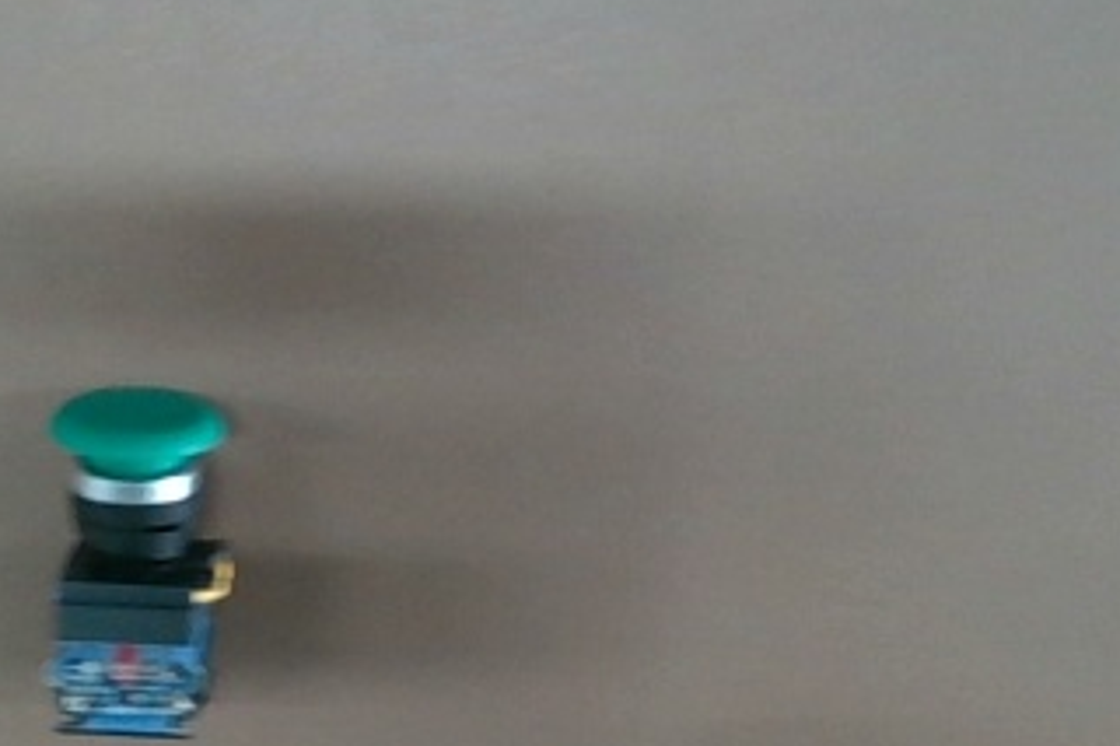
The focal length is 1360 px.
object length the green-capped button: 3.8 cm.
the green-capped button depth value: 30.2 cm.
